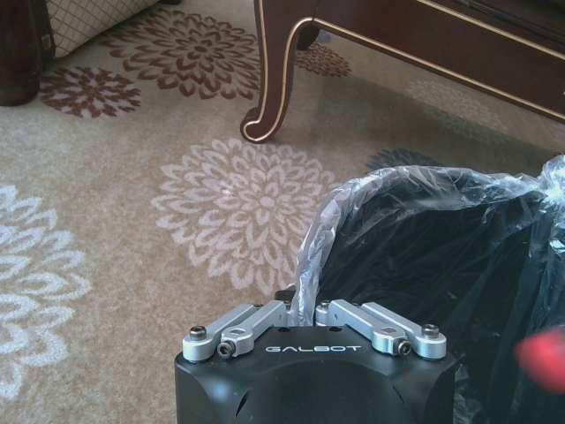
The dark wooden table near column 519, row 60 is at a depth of 25 inches.
